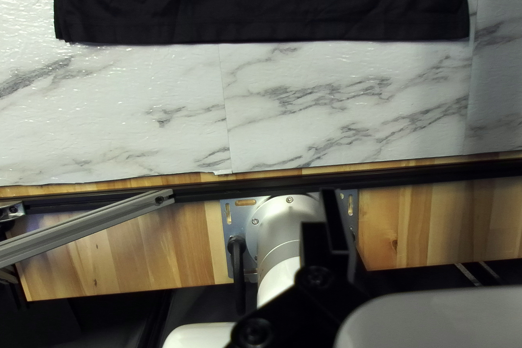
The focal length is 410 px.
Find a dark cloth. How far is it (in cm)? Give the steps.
Location: (107, 13)
Endpoints: (54, 14), (468, 14)
Span in the image = 468 - 54 = 414 px
Physical span ~ 47.1 cm
Depth = focal length * physical span / span in the image = 410 * 47.1 / 414 = 46.6 cm
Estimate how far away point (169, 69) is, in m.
0.484
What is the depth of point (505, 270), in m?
0.636
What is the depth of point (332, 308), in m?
0.096
